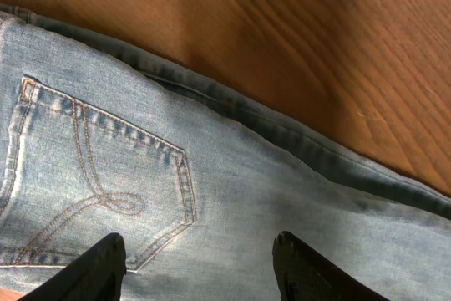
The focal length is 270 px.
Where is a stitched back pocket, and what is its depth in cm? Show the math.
Pixel: (96, 182)
Opposite edges: (4, 174), (182, 231)
Span in the image = √((182 - 4)² + (231 - 174)²) = 187 px
Physical span ≈ 14.1 cm
Depth = focal length · physical span / span in the image = 270 · 14.1 / 187 = 20.4 cm
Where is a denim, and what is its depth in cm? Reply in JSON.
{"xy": [94, 143], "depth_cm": 18.8}
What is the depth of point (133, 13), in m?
0.21
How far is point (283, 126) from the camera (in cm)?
23.2
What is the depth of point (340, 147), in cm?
24.8
